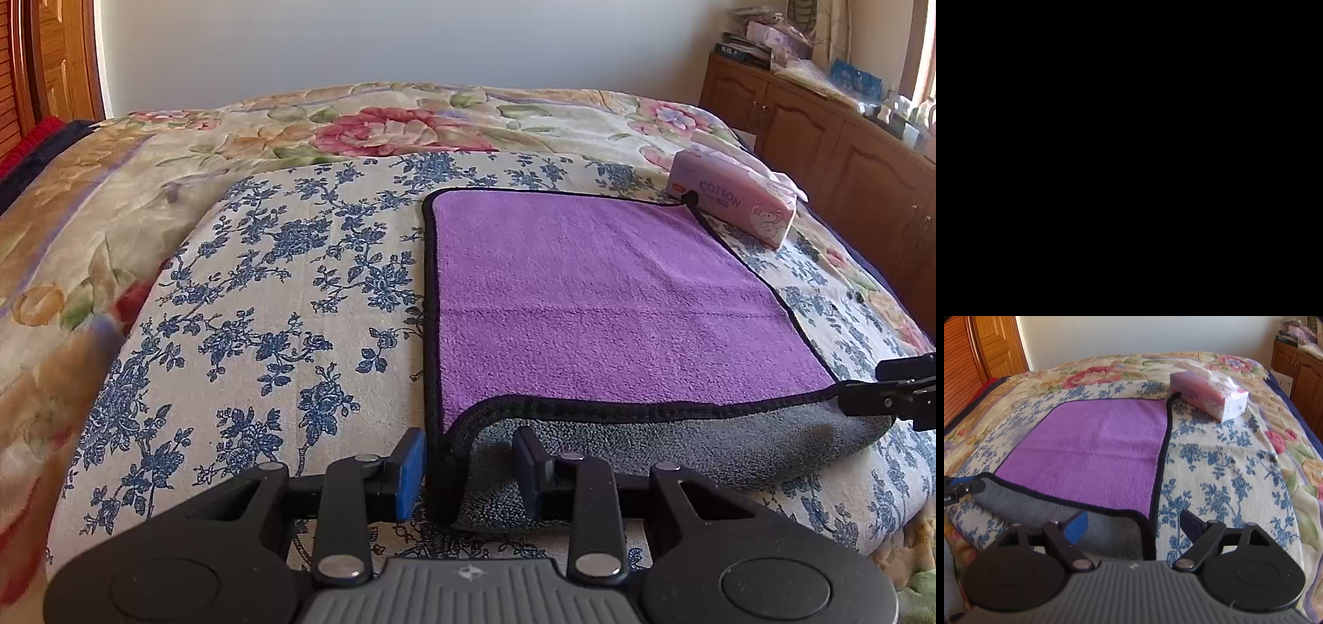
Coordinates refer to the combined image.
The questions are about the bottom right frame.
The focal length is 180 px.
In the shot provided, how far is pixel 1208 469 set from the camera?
0.724ft

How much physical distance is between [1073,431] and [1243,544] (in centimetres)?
31.0

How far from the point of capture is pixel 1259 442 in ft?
0.817

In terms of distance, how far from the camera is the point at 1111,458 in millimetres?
243

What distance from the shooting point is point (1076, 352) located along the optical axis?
4.533 ft

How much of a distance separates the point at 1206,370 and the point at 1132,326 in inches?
54.47

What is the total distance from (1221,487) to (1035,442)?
0.322m

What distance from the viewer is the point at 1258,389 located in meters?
0.452

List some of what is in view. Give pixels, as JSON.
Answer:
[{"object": "wooden door", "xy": [993, 345]}]

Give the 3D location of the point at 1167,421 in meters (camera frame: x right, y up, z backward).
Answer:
(0.058, 0.087, -0.297)

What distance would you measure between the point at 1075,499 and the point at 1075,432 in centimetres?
14.8

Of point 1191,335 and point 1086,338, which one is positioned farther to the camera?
point 1086,338

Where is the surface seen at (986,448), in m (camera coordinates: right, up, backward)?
(-0.382, 0.059, -0.327)

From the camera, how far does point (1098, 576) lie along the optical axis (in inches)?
1.95

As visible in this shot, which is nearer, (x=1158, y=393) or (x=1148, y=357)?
(x=1158, y=393)

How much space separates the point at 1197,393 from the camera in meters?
0.305

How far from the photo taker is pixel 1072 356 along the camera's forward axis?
55.82 inches

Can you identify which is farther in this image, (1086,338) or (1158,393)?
(1086,338)
